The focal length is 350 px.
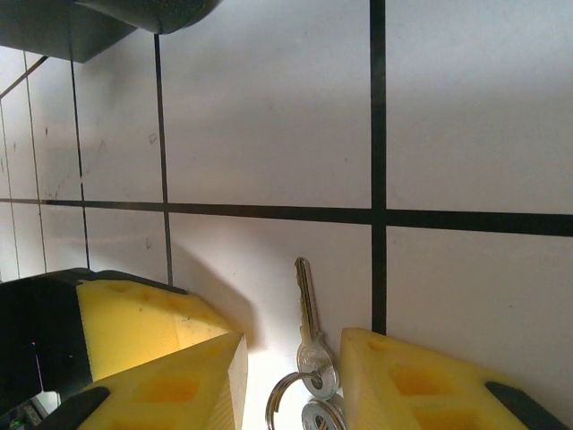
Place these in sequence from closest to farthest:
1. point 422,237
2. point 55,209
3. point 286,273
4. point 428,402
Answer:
point 428,402 < point 422,237 < point 286,273 < point 55,209

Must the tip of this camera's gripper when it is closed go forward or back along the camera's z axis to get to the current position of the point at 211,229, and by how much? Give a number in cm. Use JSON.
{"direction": "forward", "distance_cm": 3.8}

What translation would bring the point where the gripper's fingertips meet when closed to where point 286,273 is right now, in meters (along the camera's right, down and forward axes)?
(-0.002, -0.018, 0.015)

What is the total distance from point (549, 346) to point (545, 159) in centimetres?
3.4

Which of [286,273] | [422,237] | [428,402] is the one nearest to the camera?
[428,402]

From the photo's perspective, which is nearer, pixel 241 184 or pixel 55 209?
pixel 241 184

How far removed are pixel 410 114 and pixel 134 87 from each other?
0.436ft

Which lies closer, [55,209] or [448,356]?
[448,356]

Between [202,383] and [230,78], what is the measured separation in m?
0.09

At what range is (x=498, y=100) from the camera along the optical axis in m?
0.07

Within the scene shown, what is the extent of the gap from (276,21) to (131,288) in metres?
0.10

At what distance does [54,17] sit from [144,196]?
0.08 meters

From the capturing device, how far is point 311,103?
0.315ft

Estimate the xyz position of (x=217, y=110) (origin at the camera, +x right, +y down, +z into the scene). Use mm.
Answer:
(-24, -38, 123)

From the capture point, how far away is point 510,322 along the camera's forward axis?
6.9 centimetres

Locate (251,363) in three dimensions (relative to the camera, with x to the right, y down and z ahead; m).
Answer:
(-0.012, 0.050, 0.123)

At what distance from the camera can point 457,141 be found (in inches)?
2.85

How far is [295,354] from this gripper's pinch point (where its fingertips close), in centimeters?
1.8

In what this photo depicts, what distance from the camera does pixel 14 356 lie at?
123 mm

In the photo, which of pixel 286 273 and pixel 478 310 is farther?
pixel 286 273

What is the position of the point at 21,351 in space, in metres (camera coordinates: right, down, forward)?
(-0.095, 0.048, 0.126)

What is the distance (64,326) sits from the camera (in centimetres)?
12.8

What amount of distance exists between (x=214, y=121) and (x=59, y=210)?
189 mm

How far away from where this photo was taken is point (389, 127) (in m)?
0.08

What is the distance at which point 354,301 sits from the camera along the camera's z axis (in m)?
0.09

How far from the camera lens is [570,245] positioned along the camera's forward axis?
0.06 m

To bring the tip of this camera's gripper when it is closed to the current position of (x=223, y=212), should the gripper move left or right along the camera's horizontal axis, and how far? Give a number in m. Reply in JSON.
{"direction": "left", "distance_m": 0.024}
